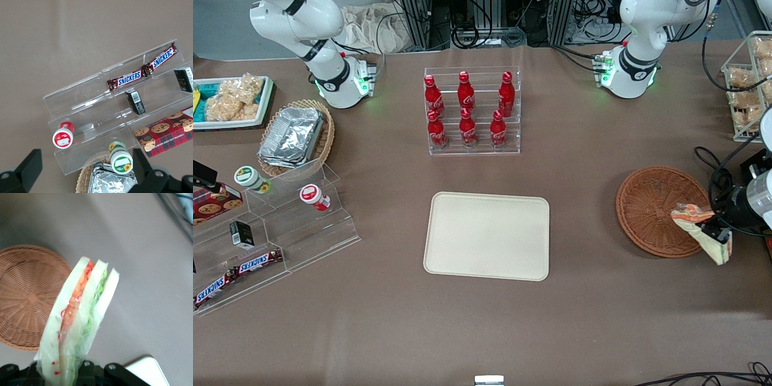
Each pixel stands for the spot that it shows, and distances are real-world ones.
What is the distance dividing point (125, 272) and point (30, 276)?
0.910ft

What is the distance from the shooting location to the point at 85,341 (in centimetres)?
11.7

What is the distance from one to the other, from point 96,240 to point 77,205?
0.107 meters

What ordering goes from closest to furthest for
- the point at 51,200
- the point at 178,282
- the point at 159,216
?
1. the point at 51,200
2. the point at 159,216
3. the point at 178,282

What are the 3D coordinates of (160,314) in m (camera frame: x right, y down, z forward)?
(0.200, 0.079, 0.495)

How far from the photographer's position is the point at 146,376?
524 millimetres

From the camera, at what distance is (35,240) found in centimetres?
43.3

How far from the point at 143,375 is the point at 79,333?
0.511 metres

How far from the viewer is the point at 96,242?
446 millimetres

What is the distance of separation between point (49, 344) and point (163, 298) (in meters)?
0.451

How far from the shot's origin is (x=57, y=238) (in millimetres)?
436

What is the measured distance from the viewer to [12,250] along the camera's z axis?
38.0 centimetres

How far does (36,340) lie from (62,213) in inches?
14.58

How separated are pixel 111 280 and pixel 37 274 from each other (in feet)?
1.123

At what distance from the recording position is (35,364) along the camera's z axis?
0.358ft

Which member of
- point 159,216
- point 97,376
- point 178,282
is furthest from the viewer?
point 178,282

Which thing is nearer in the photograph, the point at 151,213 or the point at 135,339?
the point at 151,213

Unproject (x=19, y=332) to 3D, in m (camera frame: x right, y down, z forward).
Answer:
(-0.232, 0.131, 0.454)

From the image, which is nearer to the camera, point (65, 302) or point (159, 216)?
point (65, 302)

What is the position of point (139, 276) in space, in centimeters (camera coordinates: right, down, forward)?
(12.9, -3.8, 47.1)

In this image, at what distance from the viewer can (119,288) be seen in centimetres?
47.2

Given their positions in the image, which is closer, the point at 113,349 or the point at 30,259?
the point at 30,259

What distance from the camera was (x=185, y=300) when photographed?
492 millimetres
